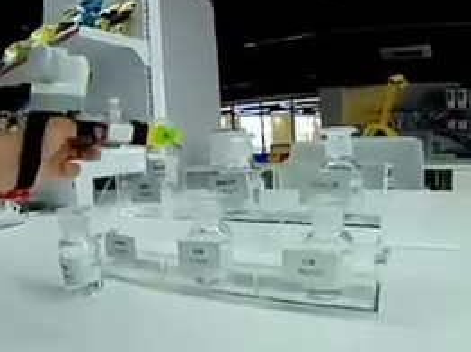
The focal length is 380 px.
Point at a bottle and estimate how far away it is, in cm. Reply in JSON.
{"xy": [205, 248], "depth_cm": 37.1}
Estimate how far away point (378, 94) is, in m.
2.372
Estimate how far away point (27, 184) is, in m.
0.393
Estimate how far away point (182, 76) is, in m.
3.281
